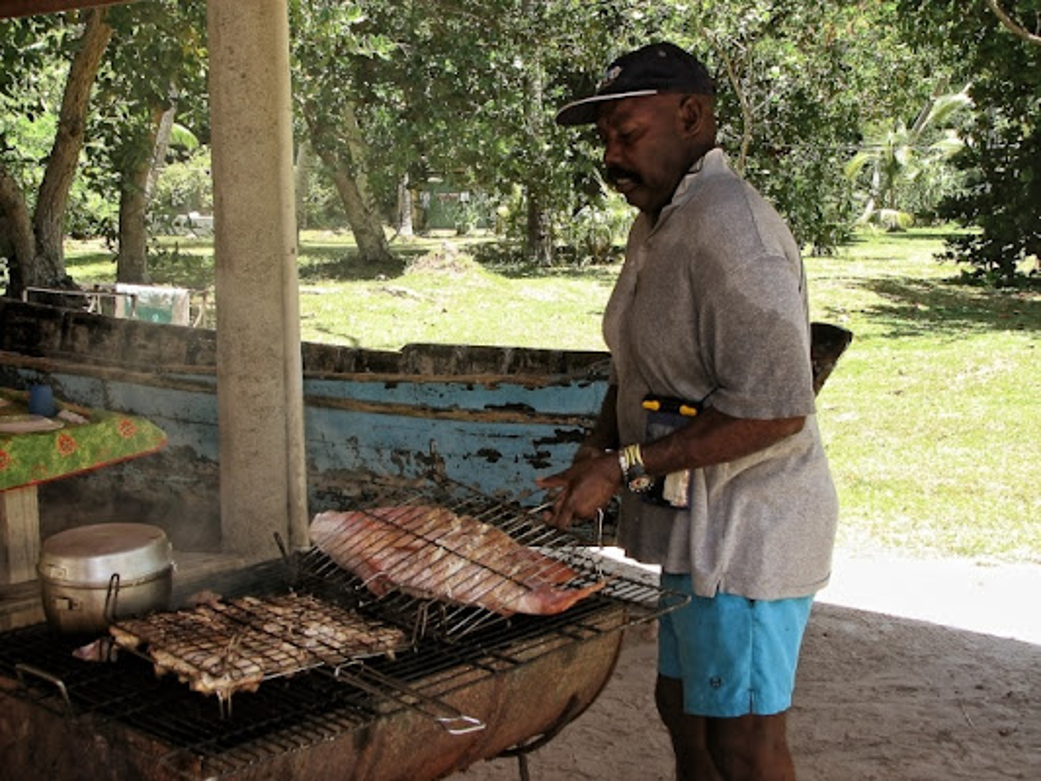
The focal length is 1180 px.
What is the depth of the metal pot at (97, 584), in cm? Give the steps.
Edge pixels: (37, 576), (173, 576)
Physical span ≈ 35.3 cm
Span in the image = 173 - 37 = 136 px
Depth = focal length * physical span / span in the image = 1180 * 35.3 / 136 = 306.3 cm
